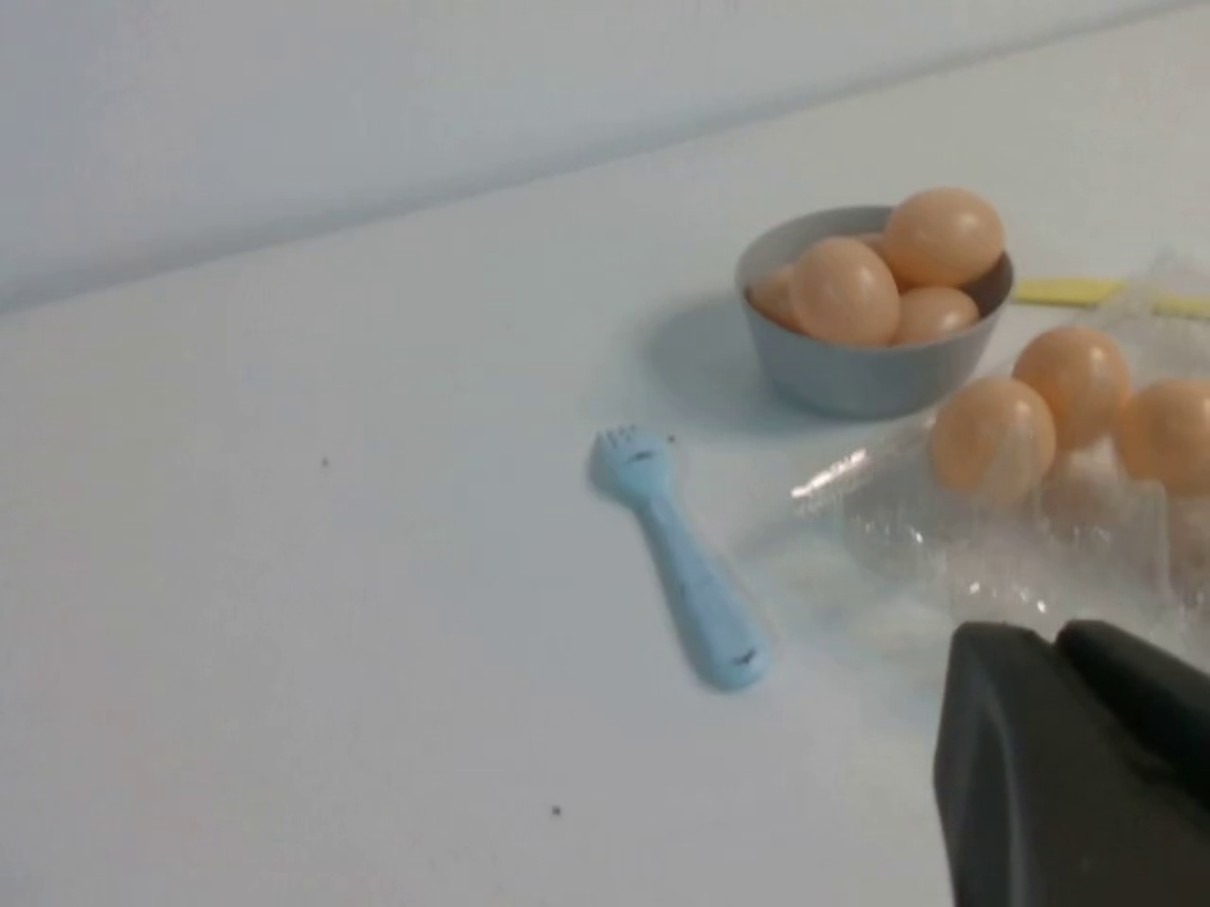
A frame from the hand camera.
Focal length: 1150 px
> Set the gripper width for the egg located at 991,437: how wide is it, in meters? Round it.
0.04 m
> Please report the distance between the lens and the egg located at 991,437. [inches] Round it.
16 in
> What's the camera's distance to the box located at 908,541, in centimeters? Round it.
44 cm
